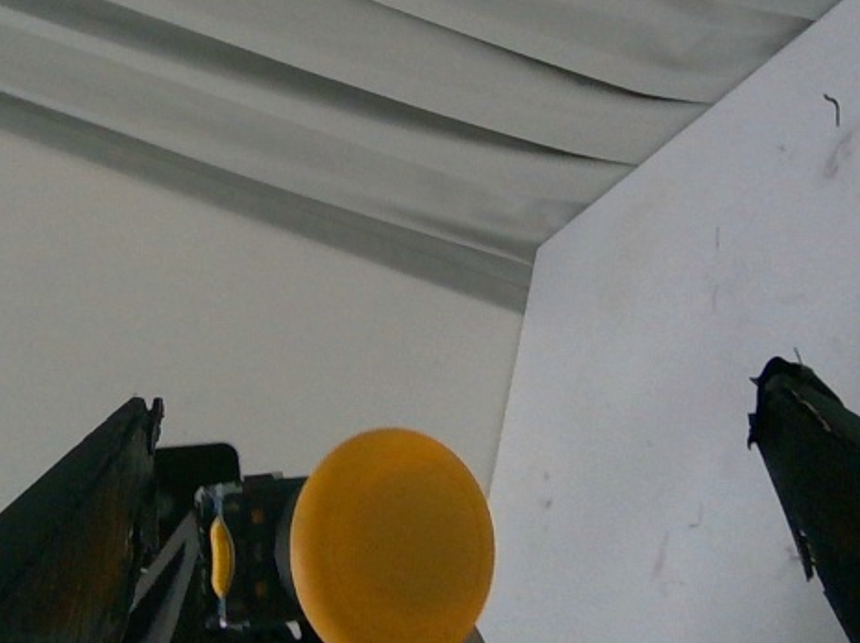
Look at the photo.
the yellow button at <391, 531> vertical displacement from gripper boresight, wrist camera: down 2.7 centimeters
depth reading for the yellow button at <391, 531>: 11.4 centimeters
